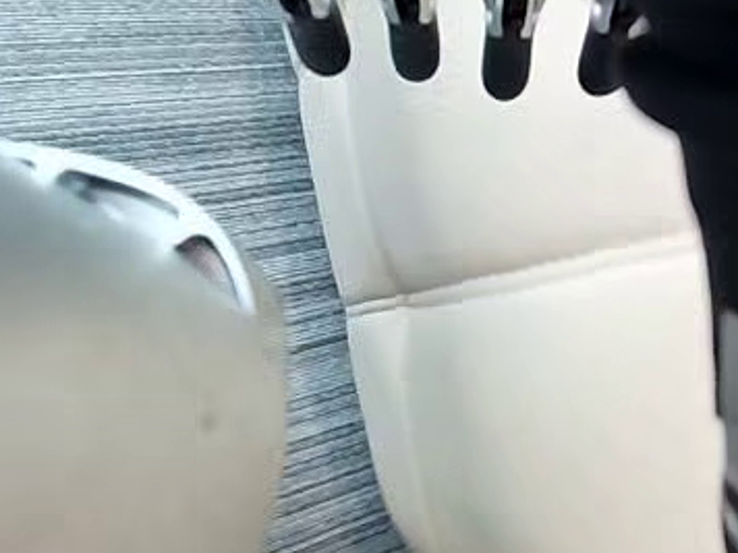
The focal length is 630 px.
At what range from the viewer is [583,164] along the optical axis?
0.783 feet

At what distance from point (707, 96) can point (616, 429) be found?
0.22 metres

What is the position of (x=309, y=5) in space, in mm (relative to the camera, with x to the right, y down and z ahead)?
(-13, -62, 143)

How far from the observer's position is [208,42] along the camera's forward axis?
56.4 centimetres

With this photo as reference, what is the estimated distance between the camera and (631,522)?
245 mm

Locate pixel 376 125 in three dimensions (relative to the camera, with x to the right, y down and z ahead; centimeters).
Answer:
(0.4, -8.4, 34.4)

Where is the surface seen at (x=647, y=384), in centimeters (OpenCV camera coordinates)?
(11.1, 4.3, 23.8)

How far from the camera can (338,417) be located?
58.4 cm

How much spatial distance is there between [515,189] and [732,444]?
0.19 m

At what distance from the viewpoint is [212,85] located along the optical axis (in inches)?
22.20

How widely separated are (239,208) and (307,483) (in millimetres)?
248

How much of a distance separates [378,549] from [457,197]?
42.1cm

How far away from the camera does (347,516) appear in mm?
584

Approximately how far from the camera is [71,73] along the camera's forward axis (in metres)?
0.54

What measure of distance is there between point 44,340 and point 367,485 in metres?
0.44

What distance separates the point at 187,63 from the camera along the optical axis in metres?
0.56

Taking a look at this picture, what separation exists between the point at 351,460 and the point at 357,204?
10.81 inches

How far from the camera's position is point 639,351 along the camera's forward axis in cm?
23.8
